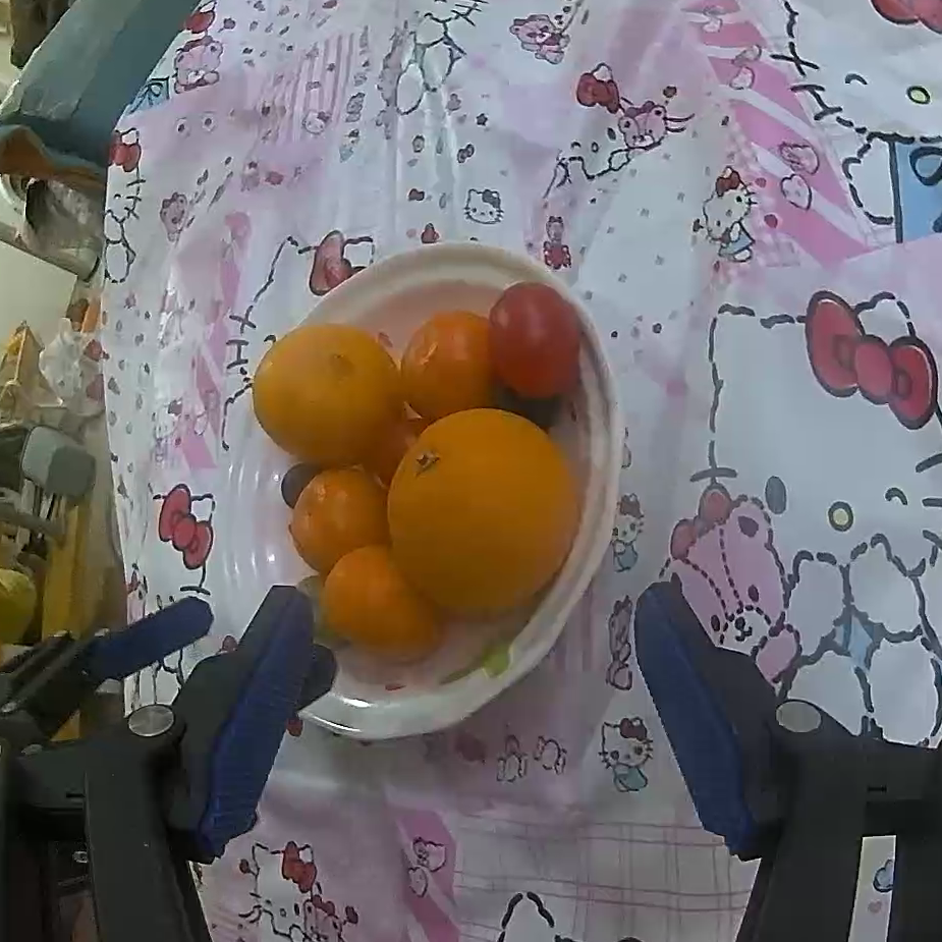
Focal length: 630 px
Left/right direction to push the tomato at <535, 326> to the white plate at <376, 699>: left.
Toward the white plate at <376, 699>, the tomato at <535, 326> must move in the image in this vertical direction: down.
